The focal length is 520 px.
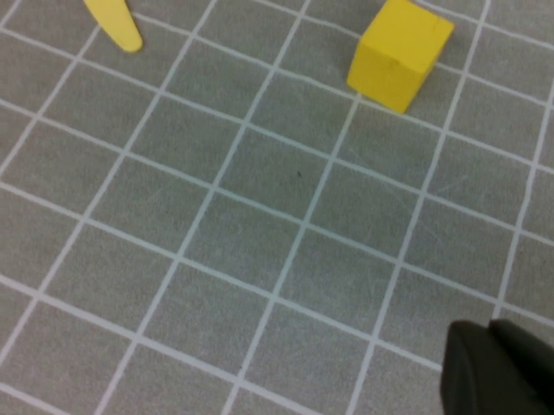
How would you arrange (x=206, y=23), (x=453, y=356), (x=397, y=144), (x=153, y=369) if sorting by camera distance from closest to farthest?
(x=453, y=356) < (x=153, y=369) < (x=397, y=144) < (x=206, y=23)

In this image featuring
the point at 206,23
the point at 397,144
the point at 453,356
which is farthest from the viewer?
the point at 206,23

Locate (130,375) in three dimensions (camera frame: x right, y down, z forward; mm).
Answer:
(-62, 66, 224)

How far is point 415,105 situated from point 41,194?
195 millimetres

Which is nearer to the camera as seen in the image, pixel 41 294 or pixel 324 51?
pixel 41 294

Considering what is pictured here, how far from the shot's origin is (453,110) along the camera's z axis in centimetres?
28.3

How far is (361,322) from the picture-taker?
0.239 metres

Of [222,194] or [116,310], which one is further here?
[222,194]

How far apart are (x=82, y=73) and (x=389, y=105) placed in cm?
16.2

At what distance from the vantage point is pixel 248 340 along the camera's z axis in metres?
0.233

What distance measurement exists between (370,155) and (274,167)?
0.164 ft

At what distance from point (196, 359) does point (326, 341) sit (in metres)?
0.058

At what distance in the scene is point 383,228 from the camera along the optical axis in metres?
0.255

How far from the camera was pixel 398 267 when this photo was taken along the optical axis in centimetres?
24.9

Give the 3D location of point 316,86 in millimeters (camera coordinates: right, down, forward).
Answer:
(22, -72, 283)

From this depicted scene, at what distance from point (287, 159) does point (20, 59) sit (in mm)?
151

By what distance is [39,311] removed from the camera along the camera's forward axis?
232 mm

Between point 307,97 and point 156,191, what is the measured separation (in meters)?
0.094

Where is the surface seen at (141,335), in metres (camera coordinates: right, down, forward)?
(-0.058, 0.051, 0.231)

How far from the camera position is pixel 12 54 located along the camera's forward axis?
27.9cm

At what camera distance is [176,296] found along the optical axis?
0.238 metres

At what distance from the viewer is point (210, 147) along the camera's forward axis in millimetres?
266
